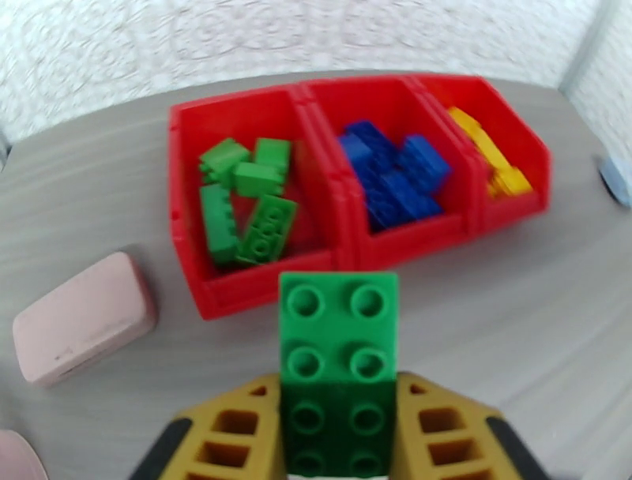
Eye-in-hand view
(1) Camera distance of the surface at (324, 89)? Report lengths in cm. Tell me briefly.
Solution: In this image, the depth of the surface at (324, 89) is roughly 29.5 cm.
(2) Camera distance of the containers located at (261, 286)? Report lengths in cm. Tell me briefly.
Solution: In this image, the depth of the containers located at (261, 286) is roughly 22.6 cm.
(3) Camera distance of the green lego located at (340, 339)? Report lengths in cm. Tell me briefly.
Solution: In this image, the depth of the green lego located at (340, 339) is roughly 8.3 cm.
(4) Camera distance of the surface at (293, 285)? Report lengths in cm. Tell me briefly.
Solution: In this image, the depth of the surface at (293, 285) is roughly 8.7 cm.
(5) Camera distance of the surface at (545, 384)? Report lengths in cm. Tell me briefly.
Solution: In this image, the depth of the surface at (545, 384) is roughly 23.7 cm.
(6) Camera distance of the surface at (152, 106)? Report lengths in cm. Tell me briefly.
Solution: In this image, the depth of the surface at (152, 106) is roughly 37.0 cm.
